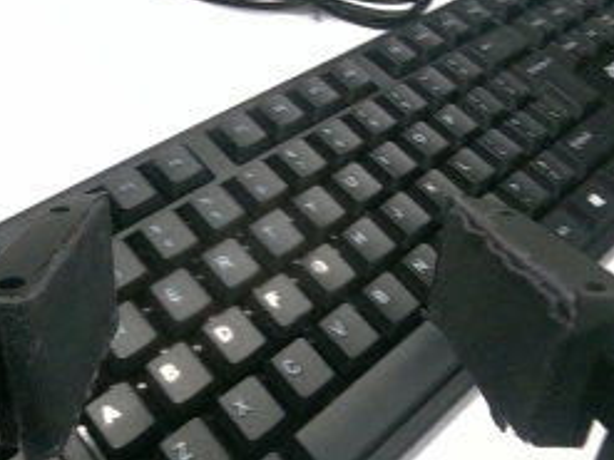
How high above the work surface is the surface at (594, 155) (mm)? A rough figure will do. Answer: approx. 21 millimetres
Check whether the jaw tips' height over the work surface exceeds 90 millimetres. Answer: no
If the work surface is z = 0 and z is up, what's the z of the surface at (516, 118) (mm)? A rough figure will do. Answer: approx. 23 millimetres
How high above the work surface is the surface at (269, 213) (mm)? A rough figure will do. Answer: approx. 17 millimetres
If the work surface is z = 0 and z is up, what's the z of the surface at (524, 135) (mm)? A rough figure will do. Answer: approx. 22 millimetres
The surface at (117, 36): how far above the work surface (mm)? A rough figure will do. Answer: approx. 0 millimetres
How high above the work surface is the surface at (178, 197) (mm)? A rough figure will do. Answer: approx. 18 millimetres
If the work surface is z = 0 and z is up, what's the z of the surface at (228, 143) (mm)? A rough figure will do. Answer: approx. 21 millimetres
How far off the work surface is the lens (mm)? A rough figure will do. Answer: approx. 158 millimetres
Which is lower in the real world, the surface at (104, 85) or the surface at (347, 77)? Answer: the surface at (104, 85)
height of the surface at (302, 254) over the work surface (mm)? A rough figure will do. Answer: approx. 17 millimetres
